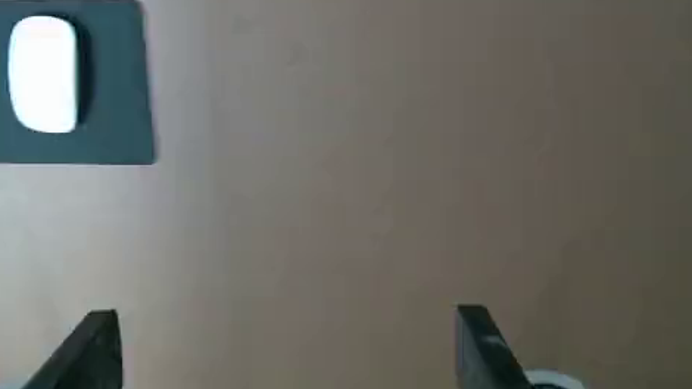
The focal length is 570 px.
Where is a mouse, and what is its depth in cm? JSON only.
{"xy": [43, 72], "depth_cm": 53.1}
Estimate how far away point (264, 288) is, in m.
0.599
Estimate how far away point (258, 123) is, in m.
0.554
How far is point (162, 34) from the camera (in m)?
0.537
